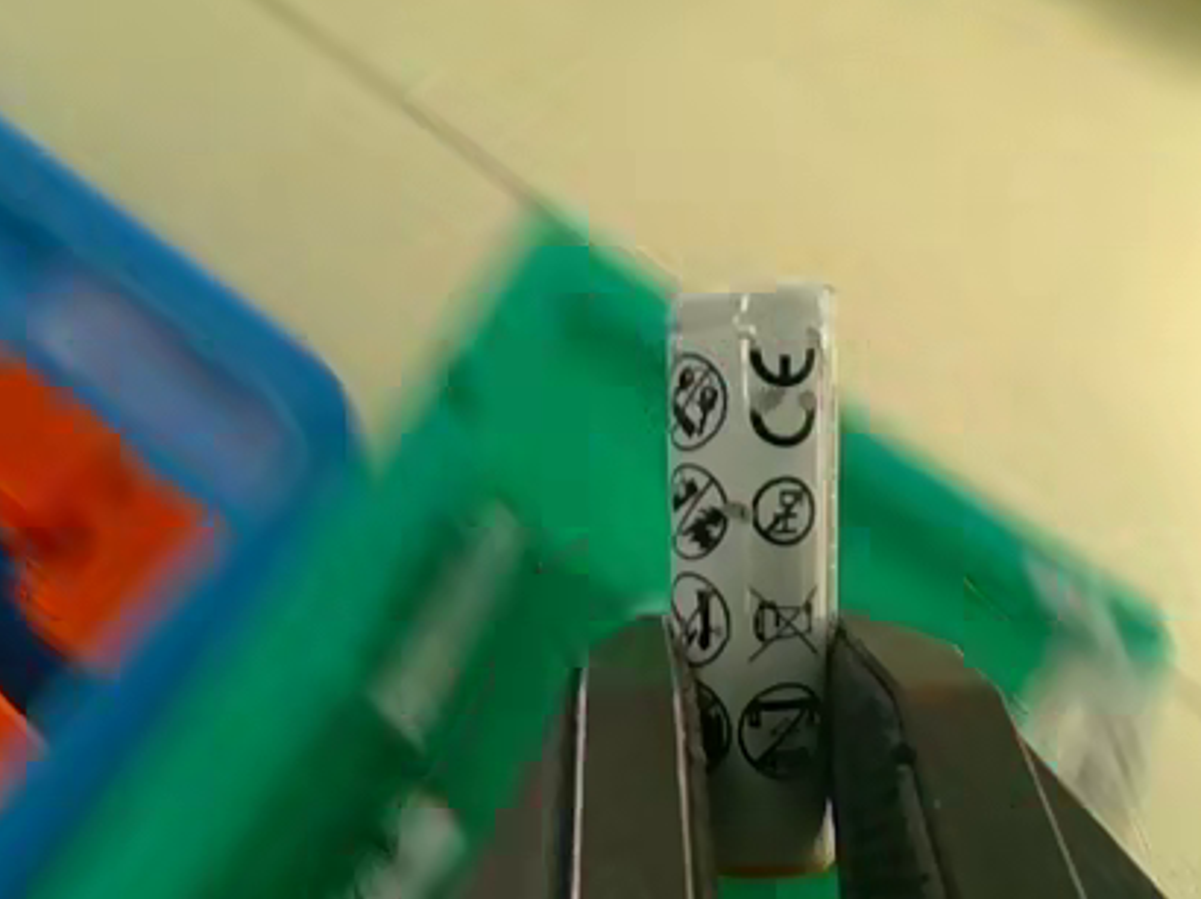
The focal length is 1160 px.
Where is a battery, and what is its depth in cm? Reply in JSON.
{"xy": [751, 569], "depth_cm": 9.0}
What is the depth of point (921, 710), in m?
0.08
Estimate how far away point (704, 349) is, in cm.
9.2
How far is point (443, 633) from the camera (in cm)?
20.8
